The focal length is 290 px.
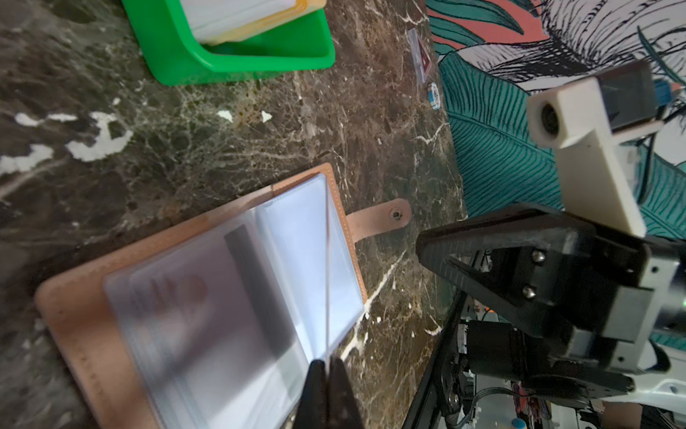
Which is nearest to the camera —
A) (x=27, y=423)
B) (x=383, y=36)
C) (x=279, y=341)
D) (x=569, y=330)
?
(x=27, y=423)

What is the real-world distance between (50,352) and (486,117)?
2.176 ft

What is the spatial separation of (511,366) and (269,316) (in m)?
0.336

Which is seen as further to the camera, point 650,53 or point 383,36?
point 650,53

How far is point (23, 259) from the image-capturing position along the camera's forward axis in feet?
0.259

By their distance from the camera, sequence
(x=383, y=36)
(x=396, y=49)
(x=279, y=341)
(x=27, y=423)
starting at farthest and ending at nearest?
(x=396, y=49)
(x=383, y=36)
(x=279, y=341)
(x=27, y=423)

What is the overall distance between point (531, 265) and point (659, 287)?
0.159 feet

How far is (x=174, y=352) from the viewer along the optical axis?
0.102 meters

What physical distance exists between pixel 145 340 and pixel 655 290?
21.9 cm

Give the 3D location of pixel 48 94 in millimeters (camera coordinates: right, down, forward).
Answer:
(-97, -37, 87)

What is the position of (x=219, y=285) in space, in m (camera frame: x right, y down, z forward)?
(-0.053, 0.028, 0.119)

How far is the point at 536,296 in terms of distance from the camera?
0.175 m

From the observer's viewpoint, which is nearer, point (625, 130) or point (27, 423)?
point (27, 423)

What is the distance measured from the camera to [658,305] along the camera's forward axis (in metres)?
0.145

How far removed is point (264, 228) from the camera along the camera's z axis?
144 mm

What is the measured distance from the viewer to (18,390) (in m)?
0.076

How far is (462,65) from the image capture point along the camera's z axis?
0.583m

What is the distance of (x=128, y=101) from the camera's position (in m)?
0.107

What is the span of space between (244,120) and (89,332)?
110 millimetres

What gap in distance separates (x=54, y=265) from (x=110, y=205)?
0.078 feet

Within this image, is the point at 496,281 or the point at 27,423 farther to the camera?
the point at 496,281

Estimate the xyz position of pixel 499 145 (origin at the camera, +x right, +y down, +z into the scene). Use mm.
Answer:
(307, -128, 588)

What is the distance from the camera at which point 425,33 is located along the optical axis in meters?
0.486
